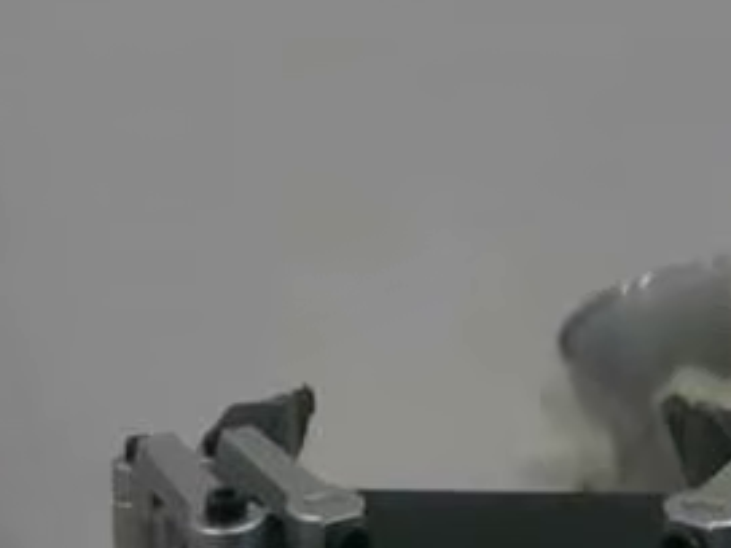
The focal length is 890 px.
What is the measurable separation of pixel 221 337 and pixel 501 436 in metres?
0.253

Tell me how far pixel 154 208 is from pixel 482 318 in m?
0.287

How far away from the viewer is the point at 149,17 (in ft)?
2.359

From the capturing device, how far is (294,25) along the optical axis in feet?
2.344

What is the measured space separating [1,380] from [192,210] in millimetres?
216

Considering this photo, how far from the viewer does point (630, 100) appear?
713mm

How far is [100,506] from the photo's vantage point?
0.801 m

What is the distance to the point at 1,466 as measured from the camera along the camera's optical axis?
2.615ft

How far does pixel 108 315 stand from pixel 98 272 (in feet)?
0.122

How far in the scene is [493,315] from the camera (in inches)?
29.67

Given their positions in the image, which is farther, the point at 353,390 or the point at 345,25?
the point at 353,390

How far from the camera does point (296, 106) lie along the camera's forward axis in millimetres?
726

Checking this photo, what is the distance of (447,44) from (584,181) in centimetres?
16.1

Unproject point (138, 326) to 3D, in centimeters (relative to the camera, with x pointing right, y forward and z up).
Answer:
(-18.7, 76.8, -4.2)

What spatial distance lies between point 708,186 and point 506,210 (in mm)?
173

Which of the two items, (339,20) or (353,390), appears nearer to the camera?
(339,20)

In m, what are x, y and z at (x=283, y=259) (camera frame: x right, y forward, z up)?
(-0.066, 0.751, 0.014)

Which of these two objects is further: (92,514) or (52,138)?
(92,514)

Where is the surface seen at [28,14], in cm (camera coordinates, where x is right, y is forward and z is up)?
(-26.8, 72.3, 20.8)

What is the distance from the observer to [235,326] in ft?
2.506

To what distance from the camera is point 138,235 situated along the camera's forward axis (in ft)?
2.469
